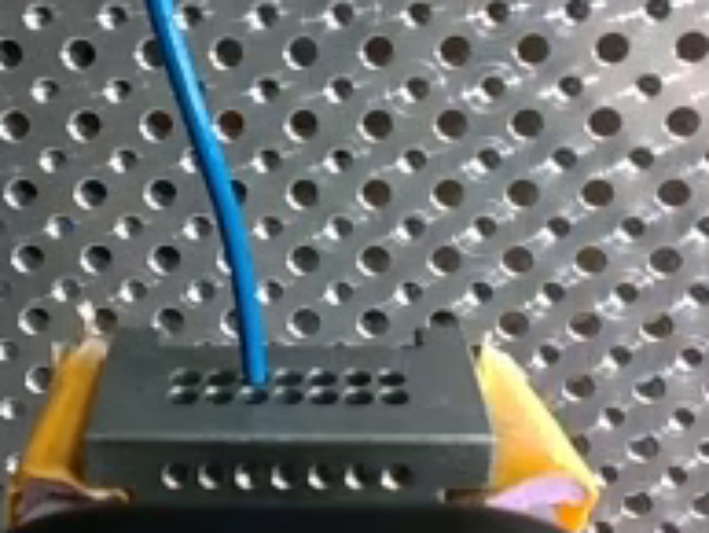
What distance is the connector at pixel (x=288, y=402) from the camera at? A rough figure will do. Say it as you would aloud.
Eleven centimetres
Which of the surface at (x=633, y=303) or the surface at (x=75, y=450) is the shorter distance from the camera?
The surface at (x=75, y=450)
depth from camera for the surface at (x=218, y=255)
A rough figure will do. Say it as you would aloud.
Thirty-one centimetres
